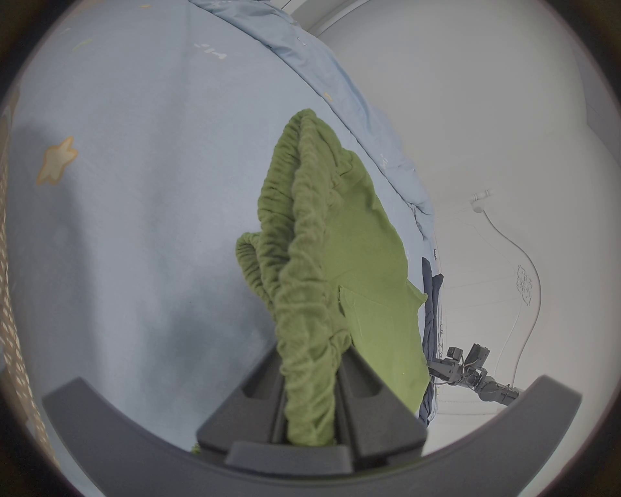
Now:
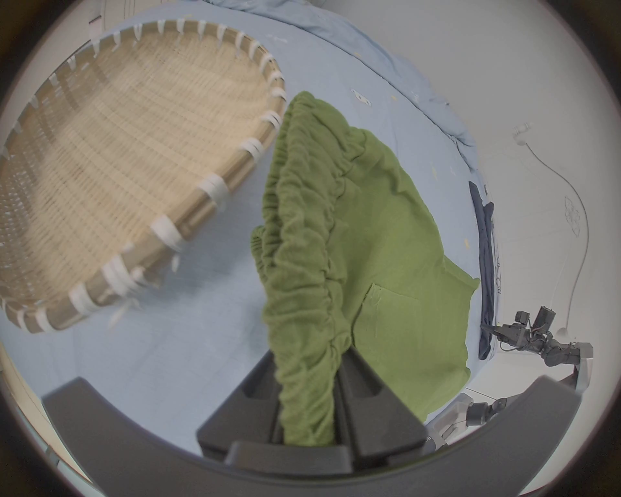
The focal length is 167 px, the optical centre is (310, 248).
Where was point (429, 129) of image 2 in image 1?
[391, 203]
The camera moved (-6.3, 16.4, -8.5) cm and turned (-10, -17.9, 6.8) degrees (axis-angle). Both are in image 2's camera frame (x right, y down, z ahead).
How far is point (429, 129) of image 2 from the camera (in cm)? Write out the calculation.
In image 1: (391, 203)
Lens distortion: too large to triangulate
Depth by eye ≈ 40.7 cm
